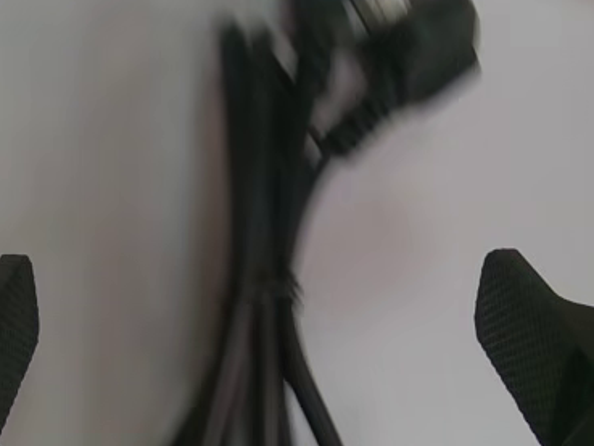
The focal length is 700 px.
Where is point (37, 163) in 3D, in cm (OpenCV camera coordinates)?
(-6.7, -1.5, 17.4)

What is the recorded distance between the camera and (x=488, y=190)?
23.7 centimetres

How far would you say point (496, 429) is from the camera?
238 mm

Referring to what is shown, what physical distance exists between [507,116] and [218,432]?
0.14m

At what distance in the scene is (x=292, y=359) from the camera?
0.18 meters

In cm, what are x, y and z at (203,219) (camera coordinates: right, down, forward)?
(-2.6, -0.1, 19.4)

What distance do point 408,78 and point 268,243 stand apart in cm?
5.9

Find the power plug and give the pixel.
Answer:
[411, 16]

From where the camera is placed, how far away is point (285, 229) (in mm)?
186

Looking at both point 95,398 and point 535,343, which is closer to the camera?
point 535,343

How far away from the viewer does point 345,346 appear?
0.21 metres

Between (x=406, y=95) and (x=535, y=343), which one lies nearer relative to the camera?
(x=535, y=343)

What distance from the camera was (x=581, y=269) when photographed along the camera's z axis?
0.834 feet

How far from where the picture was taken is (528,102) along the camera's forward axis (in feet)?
0.81

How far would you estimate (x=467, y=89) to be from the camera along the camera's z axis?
0.769ft

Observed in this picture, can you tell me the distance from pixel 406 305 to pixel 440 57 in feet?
0.24

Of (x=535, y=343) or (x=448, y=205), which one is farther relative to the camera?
(x=448, y=205)
